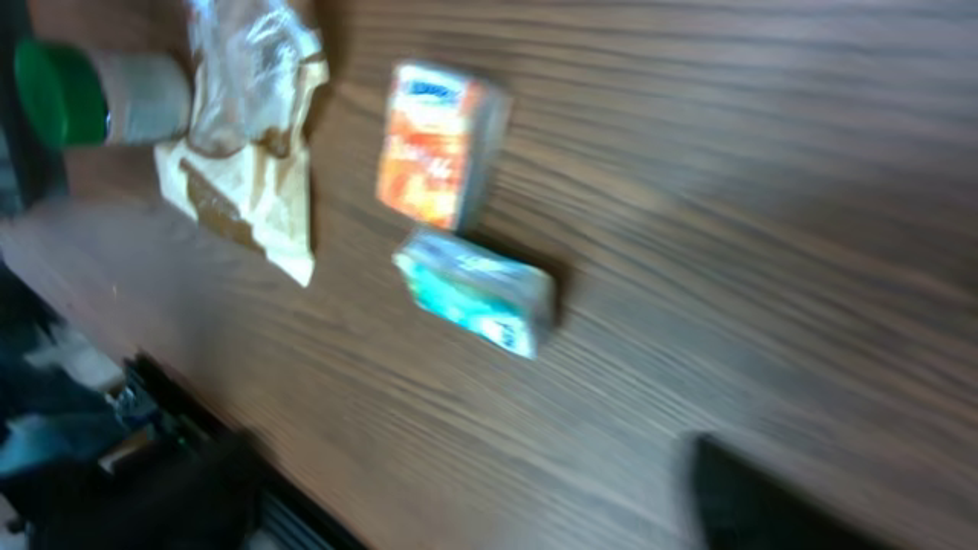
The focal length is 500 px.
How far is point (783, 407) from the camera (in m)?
0.209
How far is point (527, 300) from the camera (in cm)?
21.6
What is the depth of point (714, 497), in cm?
8.8
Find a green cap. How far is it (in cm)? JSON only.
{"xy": [58, 86], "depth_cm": 30.4}
